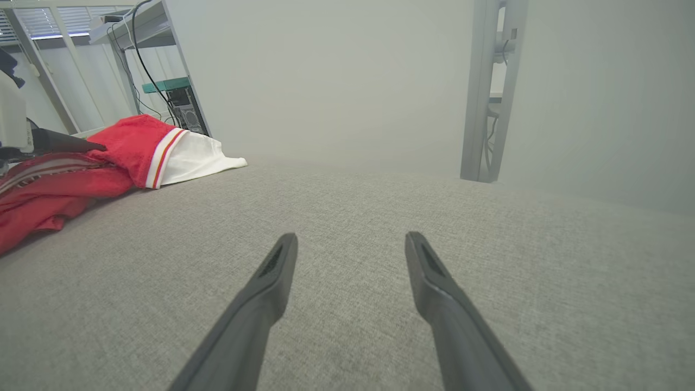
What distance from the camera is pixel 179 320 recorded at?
146 millimetres

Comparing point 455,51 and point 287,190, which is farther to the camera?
point 455,51

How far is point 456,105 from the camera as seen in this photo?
50.1 centimetres

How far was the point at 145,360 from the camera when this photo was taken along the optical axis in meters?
0.13

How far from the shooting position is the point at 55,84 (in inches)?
66.48

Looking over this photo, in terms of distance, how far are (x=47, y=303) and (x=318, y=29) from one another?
622 millimetres

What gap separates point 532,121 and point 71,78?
2621mm

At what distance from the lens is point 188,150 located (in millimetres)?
394

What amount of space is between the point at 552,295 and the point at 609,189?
434 mm

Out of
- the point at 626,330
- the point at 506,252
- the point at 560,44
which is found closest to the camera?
the point at 626,330

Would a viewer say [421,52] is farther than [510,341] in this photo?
Yes

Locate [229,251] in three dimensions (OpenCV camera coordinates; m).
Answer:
(-0.084, 0.041, 0.197)

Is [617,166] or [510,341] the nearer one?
[510,341]

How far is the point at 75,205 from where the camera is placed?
0.967 ft

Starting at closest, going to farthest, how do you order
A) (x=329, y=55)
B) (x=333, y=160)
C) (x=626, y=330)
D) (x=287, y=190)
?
1. (x=626, y=330)
2. (x=287, y=190)
3. (x=329, y=55)
4. (x=333, y=160)

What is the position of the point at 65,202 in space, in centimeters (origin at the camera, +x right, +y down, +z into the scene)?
(-30.6, 0.8, 28.5)

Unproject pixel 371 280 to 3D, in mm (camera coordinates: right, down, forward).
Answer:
(15, 49, 155)

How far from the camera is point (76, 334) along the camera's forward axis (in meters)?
0.15

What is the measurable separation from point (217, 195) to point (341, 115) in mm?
435

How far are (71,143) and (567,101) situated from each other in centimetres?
67.1

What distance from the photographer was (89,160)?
0.32 meters

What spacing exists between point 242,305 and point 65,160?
38.2cm

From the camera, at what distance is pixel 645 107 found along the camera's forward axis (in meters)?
0.35
